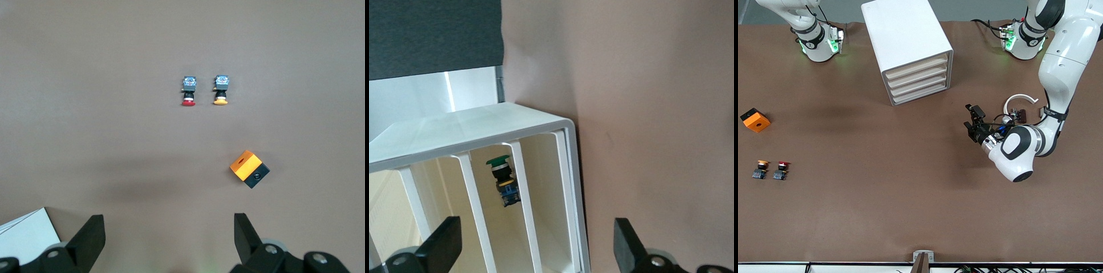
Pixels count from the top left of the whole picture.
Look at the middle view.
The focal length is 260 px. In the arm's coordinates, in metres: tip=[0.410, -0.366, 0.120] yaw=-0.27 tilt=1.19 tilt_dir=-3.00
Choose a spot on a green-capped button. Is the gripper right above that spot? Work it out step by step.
Green-capped button: pixel (499, 163)
Where the gripper would land: (685, 179)
Error right in the picture: about -0.241 m
Error up in the picture: about -0.099 m (as if seen from straight overhead; perspective puts the point's pixel above the landing spot)
Picture right, in the arm's axes = (cos(yaw), sin(yaw)) = (cos(-0.27), sin(-0.27)) = (0.964, -0.267)
Picture up, in the arm's axes = (-sin(yaw), cos(yaw)) = (0.267, 0.964)
Move = error right * picture right + error up * picture up = -0.241 * (0.964, -0.267) + (-0.099) * (0.267, 0.964) = (-0.259, -0.031) m
Target = tip + move = (0.410, -0.366) + (-0.259, -0.031) = (0.151, -0.397) m
Distance to move = sqrt((-0.259)^2 + (-0.031)^2) = 0.261 m
Lined up (within 0.02 m)? 0.261 >= 0.02, so no
